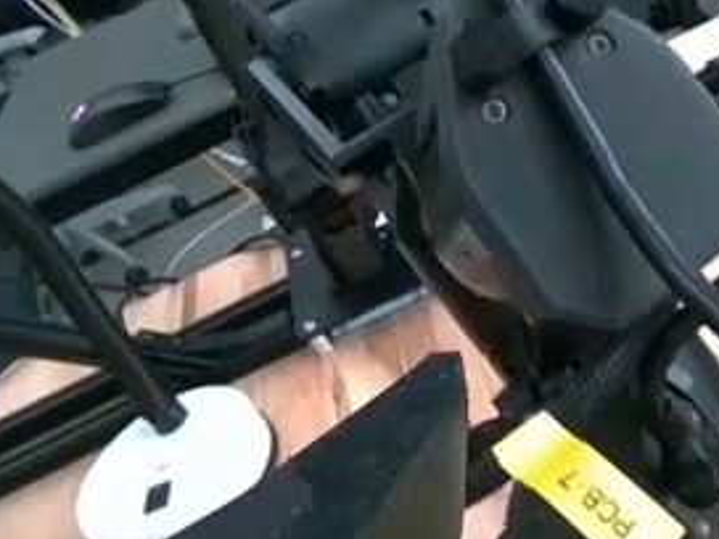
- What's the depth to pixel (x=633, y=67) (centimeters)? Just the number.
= 17.4
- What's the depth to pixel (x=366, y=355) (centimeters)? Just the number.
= 62.3
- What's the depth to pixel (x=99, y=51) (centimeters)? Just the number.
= 134.0
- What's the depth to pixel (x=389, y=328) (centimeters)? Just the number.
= 63.5
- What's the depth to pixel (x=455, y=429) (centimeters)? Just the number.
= 8.9
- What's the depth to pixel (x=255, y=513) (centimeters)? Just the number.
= 6.7
